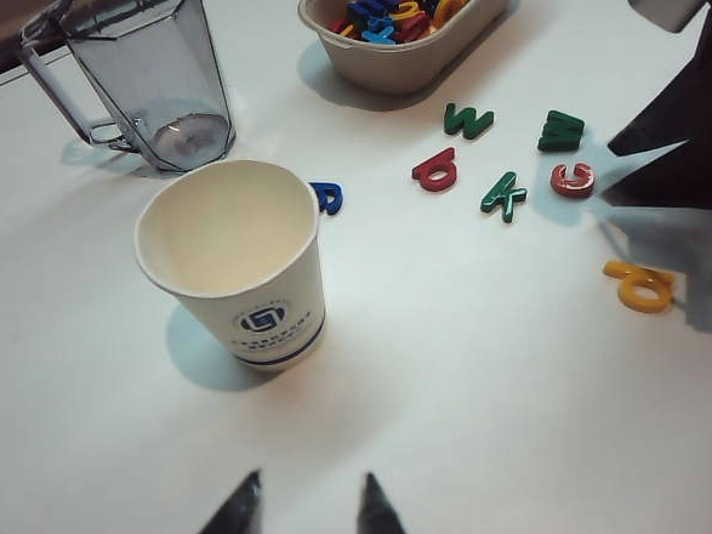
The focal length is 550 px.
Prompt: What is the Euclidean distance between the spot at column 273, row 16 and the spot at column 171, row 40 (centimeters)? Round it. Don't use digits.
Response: twenty centimetres

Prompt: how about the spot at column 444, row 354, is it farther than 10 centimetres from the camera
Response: yes

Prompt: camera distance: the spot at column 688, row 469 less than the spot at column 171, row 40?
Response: yes

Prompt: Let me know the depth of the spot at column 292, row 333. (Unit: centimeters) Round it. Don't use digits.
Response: twenty-five centimetres

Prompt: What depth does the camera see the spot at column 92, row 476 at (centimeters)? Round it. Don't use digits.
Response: twenty-six centimetres

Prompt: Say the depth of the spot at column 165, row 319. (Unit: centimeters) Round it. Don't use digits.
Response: thirty centimetres

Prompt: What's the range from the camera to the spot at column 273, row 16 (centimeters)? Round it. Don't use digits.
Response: forty-seven centimetres

